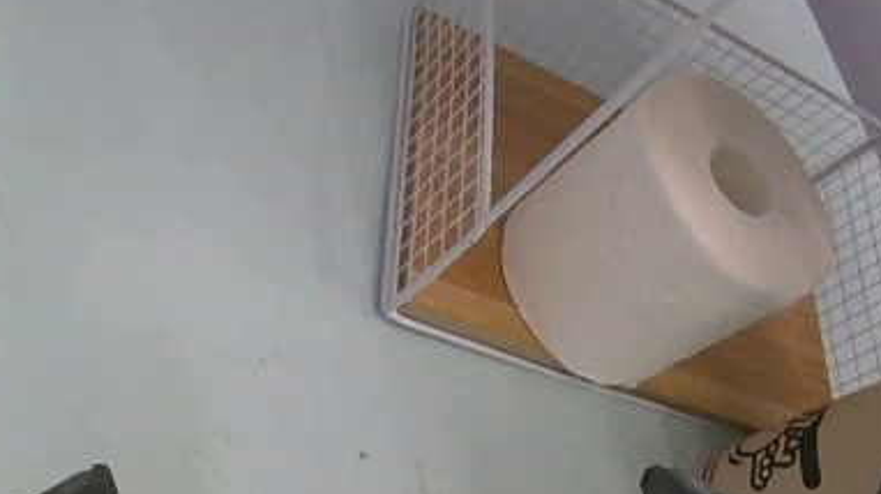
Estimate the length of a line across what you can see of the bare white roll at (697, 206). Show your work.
True size ~ 14.5 cm
Edge pixels: (515, 302), (797, 154)
Size in the image = sqrt((797 - 515)**2 + (302 - 154)**2) = 318 px
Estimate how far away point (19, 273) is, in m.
0.34
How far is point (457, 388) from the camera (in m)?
0.41
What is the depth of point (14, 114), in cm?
35.9
